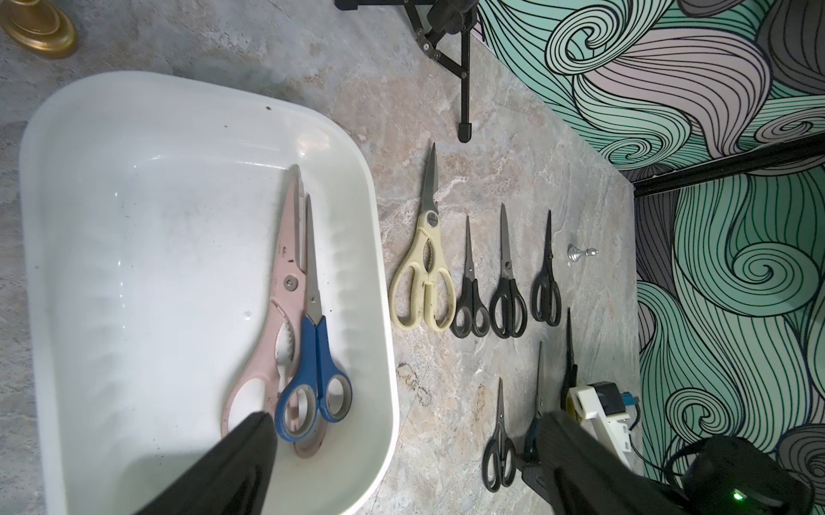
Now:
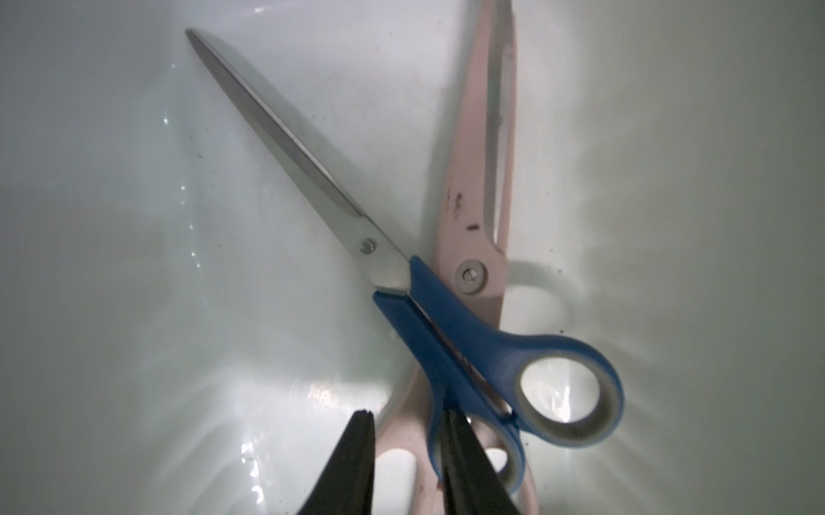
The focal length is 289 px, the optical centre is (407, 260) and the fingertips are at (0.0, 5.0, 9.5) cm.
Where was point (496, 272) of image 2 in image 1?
[301, 281]
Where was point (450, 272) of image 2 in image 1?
[281, 281]
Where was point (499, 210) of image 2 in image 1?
[302, 254]
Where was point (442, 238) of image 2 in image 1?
[276, 265]
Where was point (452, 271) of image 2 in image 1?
[282, 280]
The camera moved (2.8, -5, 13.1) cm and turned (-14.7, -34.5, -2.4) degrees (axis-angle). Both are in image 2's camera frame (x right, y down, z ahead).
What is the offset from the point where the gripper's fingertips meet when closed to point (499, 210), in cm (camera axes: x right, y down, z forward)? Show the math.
In image 1: (302, 254)
Lens distortion: small
Without the rotation = (302, 254) rotated by (14.7, 34.5, 2.4) degrees = (484, 176)
Disparity in y = 176 - 210 = -34 px
Pixels from centre = 176 - 260 = -84 px
Depth = (focal length × move down - pixels from centre × move ahead) / disparity = (289 × (-5) - (-84) × 13.1) / (-34) = (-1445 - (-1100.4)) / (-34) = -344.6 / (-34) = 10.1 cm
Right of the camera = (x - centre x) × depth / focal length = (499 - 407) × 10.1 / 289 = 3.2 cm
Down from the camera = (y - centre y) × depth / focal length = (210 - 260) × 10.1 / 289 = -1.7 cm
Offset = (right, down, depth) - fingertips = (3.2, -1.7, 10.1) - (0.0, 5.0, 9.5) = (3.2, -6.7, 0.6) cm
Is that point where the fingertips would close? no
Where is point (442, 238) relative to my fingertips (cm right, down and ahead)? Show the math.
In image 1: (276, 265)
Lens distortion: small
Without the rotation = (276, 265) rotated by (14.7, 34.5, 2.4) degrees = (460, 188)
Disparity in y = 188 - 238 = -50 px
Pixels from centre = 188 - 260 = -72 px
Depth = (focal length × move down - pixels from centre × move ahead) / disparity = (289 × (-5) - (-72) × 13.1) / (-50) = (-1445 - (-943.2)) / (-50) = -501.8 / (-50) = 10.0 cm
Right of the camera = (x - centre x) × depth / focal length = (442 - 407) × 10.0 / 289 = 1.2 cm
Down from the camera = (y - centre y) × depth / focal length = (238 - 260) × 10.0 / 289 = -0.8 cm
Offset = (right, down, depth) - fingertips = (1.2, -0.8, 10.0) - (0.0, 5.0, 9.5) = (1.2, -5.8, 0.5) cm
Is that point where the fingertips would close? no
